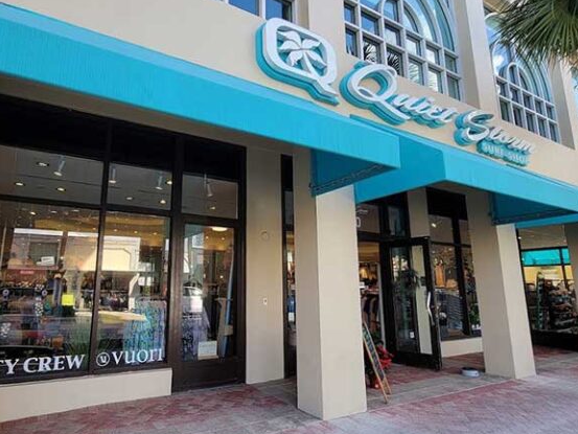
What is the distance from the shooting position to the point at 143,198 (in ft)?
18.7

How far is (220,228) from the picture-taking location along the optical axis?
6.32m

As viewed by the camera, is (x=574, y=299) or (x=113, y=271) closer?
(x=113, y=271)

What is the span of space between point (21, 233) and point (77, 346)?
161 cm

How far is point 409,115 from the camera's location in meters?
6.01

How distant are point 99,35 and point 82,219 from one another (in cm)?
259

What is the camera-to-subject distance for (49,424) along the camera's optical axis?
165 inches

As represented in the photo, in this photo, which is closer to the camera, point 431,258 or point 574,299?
point 431,258

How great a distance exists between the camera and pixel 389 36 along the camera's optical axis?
712cm

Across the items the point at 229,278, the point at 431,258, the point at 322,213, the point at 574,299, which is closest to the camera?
the point at 322,213

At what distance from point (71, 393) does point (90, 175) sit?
2766 millimetres

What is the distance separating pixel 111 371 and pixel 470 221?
6.26 meters

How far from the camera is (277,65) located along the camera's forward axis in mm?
4673

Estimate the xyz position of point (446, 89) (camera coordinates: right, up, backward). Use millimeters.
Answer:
(2959, 2407, -7710)

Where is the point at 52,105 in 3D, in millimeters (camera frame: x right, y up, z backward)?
(-3002, 1421, -4913)

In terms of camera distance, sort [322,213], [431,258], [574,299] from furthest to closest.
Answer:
[574,299] > [431,258] > [322,213]

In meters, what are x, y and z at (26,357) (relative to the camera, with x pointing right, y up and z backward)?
(-3.15, -1.68, -4.67)

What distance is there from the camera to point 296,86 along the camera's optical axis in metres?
4.90

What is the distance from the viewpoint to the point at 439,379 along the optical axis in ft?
21.4

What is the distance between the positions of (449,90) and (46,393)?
8.08m

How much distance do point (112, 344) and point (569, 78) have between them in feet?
37.7

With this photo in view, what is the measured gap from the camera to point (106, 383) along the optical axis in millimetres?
4900

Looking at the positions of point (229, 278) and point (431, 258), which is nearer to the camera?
point (229, 278)
